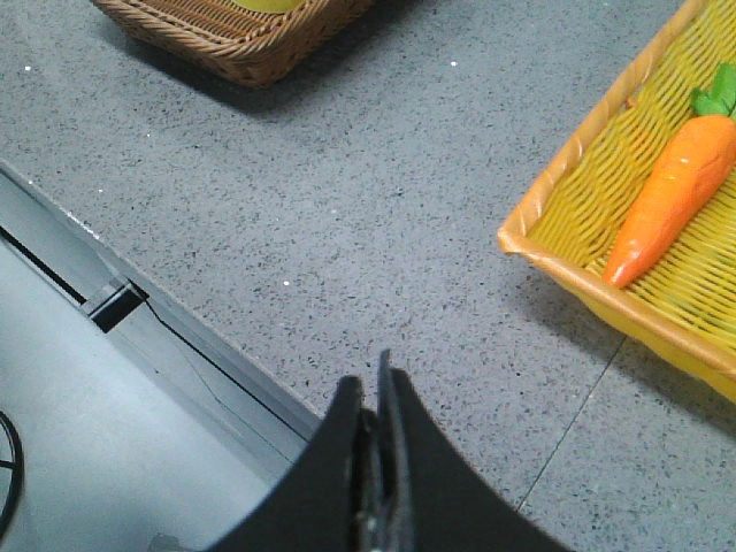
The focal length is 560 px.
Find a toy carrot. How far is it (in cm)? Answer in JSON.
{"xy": [696, 161], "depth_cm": 33.1}
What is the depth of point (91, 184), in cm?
40.9
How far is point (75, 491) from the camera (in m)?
1.129
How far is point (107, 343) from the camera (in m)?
1.320
